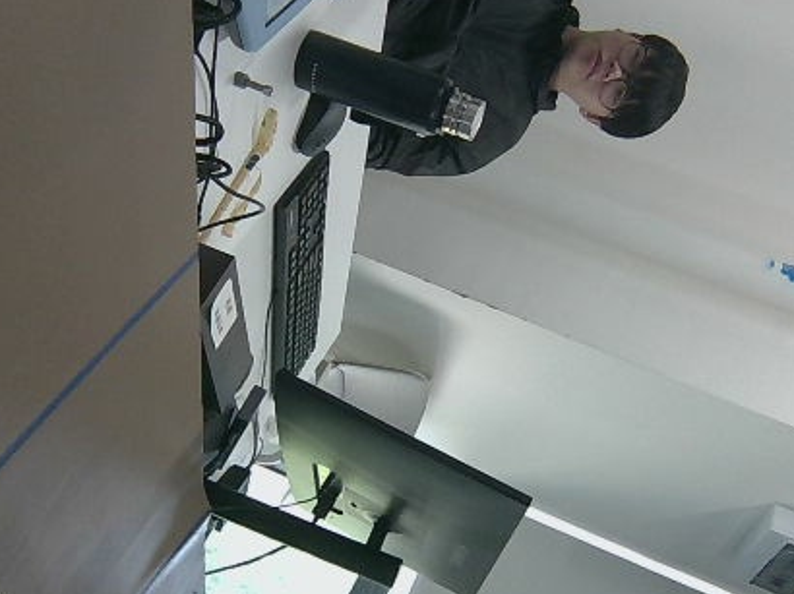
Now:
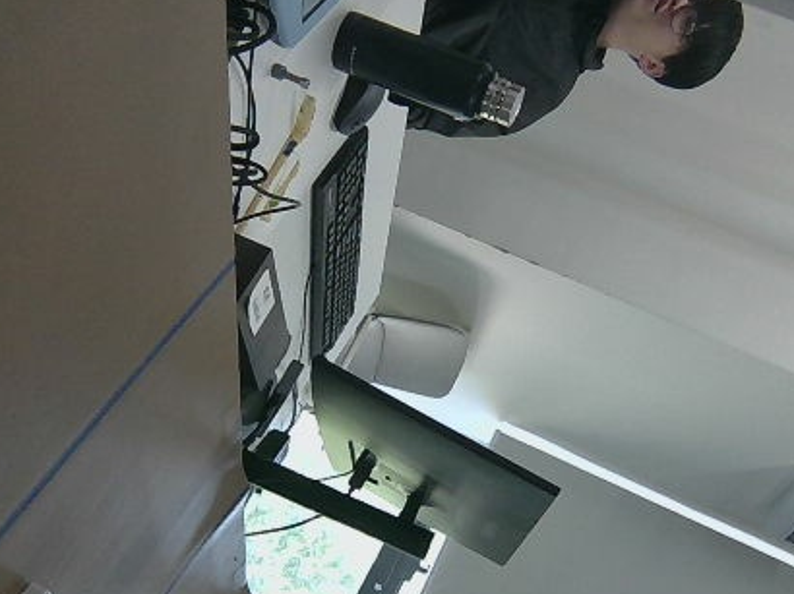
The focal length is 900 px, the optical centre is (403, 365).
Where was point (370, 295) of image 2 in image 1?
[332, 327]
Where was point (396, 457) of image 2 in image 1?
[363, 478]
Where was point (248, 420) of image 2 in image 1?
[209, 445]
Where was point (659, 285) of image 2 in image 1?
[616, 327]
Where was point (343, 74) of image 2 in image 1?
[305, 92]
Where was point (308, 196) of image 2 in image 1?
[271, 215]
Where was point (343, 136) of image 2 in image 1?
[305, 157]
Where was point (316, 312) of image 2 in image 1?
[278, 340]
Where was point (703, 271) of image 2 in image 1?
[659, 313]
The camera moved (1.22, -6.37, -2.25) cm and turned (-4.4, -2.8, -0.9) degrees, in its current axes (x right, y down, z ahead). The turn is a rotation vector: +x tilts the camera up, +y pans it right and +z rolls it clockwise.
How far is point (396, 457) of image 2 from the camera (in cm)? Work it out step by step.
Match in image 1: (363, 478)
Lens distortion: small
Corrected for the turn = (363, 478) rotated by (4.4, 2.8, 0.9) degrees = (406, 408)
Shift in y = 408 - 457 = -49 px
Pixels from centre = 408 - 365 = 43 px
Depth = (focal length * move down - pixels from centre * move ahead) / shift = (900 * (-6.37) - 43 * (-2.25)) / (-49) = (-5733 - (-96.75)) / (-49) = -5636.25 / (-49) = 115.0 cm
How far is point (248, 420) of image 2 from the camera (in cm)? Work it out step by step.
Match in image 1: (209, 445)
Lens distortion: small
Corrected for the turn = (209, 445) rotated by (4.4, 2.8, 0.9) degrees = (255, 373)
Shift in y = 373 - 420 = -47 px
Pixels from centre = 373 - 365 = 8 px
Depth = (focal length * move down - pixels from centre * move ahead) / shift = (900 * (-6.37) - 8 * (-2.25)) / (-47) = (-5733 - (-18)) / (-47) = -5715 / (-47) = 121.6 cm
